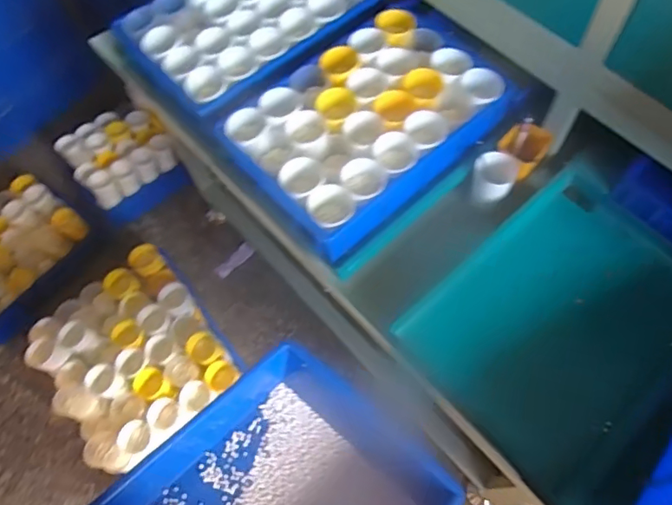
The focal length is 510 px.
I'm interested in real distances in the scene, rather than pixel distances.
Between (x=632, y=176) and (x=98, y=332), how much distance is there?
1.050 metres

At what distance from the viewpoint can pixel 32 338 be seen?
3.595ft

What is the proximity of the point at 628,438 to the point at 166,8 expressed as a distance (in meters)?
0.950

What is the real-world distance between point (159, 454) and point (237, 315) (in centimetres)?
85.6

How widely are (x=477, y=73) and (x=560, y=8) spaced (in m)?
0.149

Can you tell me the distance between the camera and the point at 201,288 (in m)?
1.417

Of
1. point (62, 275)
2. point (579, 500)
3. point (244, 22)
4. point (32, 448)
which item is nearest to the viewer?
point (579, 500)

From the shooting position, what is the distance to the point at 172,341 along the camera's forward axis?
1.114 m

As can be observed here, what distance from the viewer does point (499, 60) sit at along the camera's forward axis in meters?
0.830

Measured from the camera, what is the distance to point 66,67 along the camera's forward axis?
1.586 metres

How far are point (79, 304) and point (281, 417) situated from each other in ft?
2.285

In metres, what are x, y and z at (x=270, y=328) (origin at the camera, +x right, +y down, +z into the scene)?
(-0.177, 0.205, 1.392)

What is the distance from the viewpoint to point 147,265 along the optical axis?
116.1cm

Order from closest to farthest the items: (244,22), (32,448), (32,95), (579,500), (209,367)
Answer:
(579,500), (244,22), (209,367), (32,448), (32,95)

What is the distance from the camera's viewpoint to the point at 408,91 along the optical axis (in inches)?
30.85

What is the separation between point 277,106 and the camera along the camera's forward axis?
0.796 metres

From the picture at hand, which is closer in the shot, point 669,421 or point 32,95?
point 669,421

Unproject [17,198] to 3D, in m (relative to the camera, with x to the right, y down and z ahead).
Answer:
(-0.828, -0.141, 1.368)

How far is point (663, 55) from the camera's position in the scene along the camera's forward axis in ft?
1.872

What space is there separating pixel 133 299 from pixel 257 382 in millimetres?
596

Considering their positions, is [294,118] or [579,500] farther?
[294,118]

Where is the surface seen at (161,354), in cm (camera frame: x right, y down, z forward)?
(-36.7, 21.5, 109.6)

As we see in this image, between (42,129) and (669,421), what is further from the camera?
(42,129)
